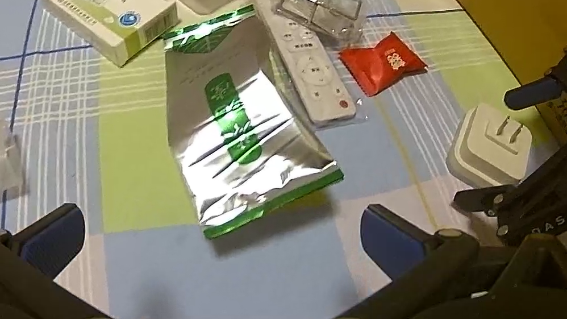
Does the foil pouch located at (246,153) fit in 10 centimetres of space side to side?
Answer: yes
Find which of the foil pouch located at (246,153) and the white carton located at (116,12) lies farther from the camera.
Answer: the white carton
